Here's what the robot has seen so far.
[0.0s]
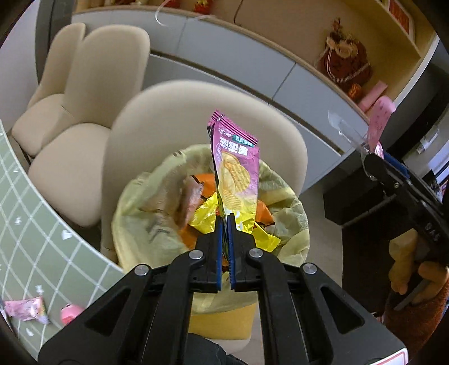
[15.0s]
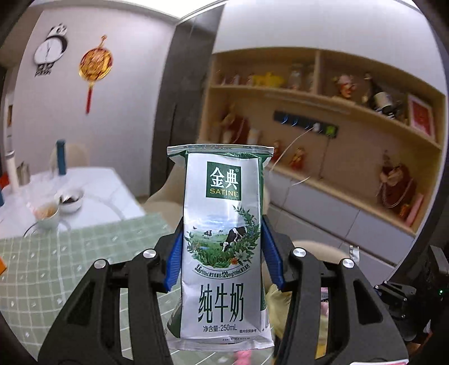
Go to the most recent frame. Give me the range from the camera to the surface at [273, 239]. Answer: ~9.0 cm
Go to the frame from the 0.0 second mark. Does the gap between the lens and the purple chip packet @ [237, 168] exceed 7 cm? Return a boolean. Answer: True
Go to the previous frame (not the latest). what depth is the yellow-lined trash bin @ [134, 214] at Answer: ~18.3 cm
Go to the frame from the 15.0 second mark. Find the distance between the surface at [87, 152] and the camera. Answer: ~141.0 cm
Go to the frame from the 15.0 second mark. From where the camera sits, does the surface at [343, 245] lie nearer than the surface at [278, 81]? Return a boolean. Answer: True
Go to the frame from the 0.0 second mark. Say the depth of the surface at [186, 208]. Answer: ~21.6 cm
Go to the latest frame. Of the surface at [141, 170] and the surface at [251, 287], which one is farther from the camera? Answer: The surface at [141, 170]
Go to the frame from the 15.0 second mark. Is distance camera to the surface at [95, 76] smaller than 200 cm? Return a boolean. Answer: True
